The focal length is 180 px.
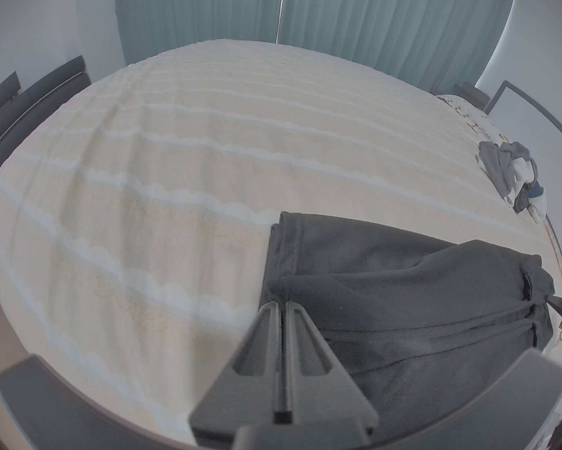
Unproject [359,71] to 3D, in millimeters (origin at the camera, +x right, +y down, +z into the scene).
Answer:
(354, -681, 598)

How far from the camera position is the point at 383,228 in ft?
0.44

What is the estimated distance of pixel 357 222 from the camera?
13.1cm

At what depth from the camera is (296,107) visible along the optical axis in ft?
0.83

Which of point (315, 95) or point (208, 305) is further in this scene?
point (315, 95)

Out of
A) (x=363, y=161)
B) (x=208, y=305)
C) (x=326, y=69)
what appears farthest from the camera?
(x=326, y=69)

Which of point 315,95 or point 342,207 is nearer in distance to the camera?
point 342,207

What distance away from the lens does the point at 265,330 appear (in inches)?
2.78

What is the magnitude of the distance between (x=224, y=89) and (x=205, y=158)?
0.20m

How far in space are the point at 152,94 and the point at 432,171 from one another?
50.7 centimetres

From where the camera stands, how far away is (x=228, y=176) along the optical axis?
0.517 ft

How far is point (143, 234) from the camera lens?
0.383 feet

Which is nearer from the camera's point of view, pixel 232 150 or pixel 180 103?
pixel 232 150

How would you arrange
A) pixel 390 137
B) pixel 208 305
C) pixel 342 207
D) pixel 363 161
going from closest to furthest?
pixel 208 305, pixel 342 207, pixel 363 161, pixel 390 137

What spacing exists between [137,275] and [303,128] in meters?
0.24

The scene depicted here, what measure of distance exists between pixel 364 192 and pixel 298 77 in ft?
1.24

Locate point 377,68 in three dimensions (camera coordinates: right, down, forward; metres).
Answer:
(0.744, -1.187, 0.974)

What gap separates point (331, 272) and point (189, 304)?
9.4 centimetres

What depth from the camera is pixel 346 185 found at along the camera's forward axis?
0.17 meters

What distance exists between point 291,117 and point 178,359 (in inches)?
11.30

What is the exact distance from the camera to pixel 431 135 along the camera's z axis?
1.054ft

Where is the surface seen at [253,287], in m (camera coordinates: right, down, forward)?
(-0.018, 0.040, 0.113)

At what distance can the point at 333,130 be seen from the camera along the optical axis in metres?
0.23
